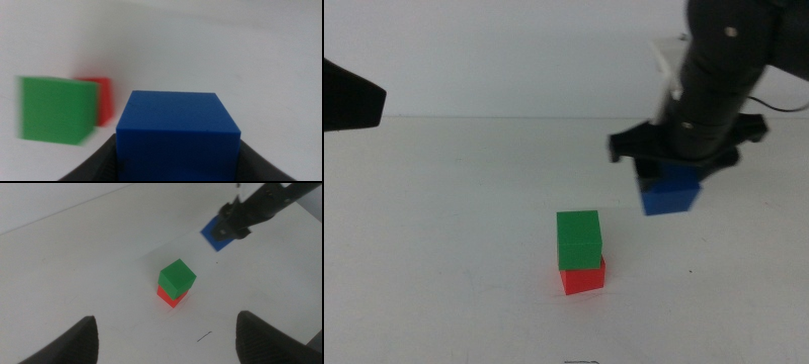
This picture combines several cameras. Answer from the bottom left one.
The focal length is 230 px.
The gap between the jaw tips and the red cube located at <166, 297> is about 0.355 m.
